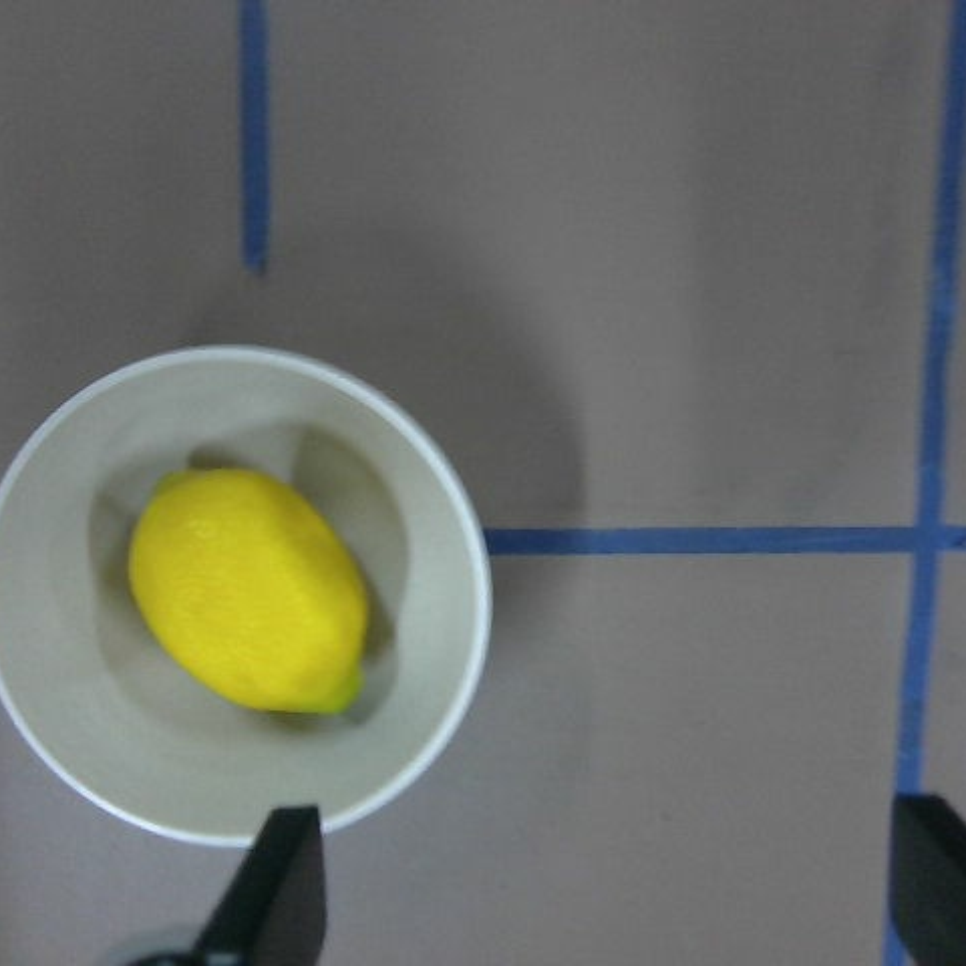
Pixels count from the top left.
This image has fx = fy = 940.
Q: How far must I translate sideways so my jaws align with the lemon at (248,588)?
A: left: 10.0 centimetres
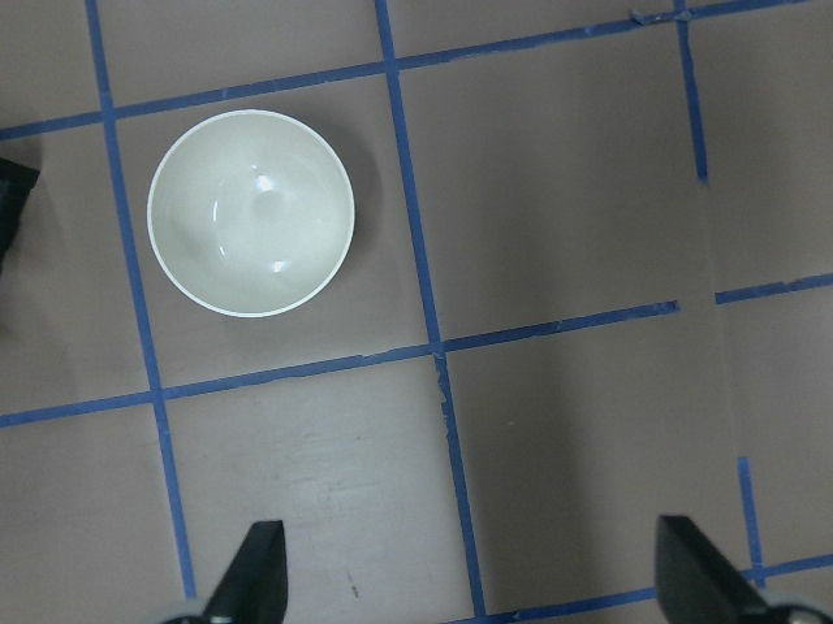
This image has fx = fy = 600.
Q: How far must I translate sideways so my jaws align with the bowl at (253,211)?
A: left: 15.3 centimetres
